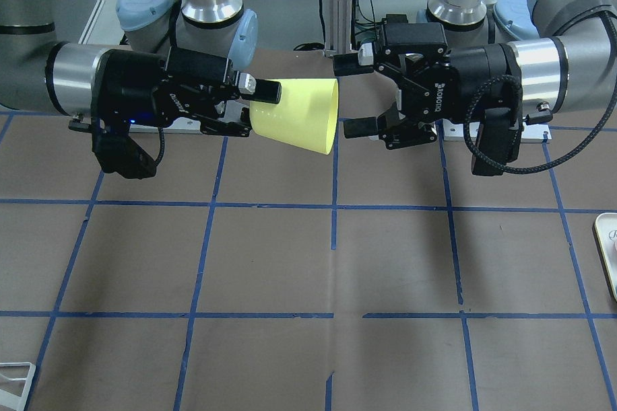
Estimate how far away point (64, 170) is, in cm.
98.5
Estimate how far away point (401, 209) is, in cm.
97.6
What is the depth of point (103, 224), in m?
0.93
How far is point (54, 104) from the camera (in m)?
0.48
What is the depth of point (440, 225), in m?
0.96
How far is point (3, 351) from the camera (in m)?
0.80
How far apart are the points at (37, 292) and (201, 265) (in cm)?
28.6
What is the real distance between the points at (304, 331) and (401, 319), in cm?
17.7
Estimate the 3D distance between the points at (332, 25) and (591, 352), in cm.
90.3
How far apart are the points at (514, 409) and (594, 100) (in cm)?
52.7
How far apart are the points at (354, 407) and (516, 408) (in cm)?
27.2
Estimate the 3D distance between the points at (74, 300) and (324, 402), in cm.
48.5
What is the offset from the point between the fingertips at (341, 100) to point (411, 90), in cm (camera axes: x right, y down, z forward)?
7.0, -0.1, -2.7
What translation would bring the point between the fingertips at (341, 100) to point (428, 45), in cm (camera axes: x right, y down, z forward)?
8.2, -2.8, -6.9
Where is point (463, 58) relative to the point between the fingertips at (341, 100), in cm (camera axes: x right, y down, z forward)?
12.0, -3.0, -3.5
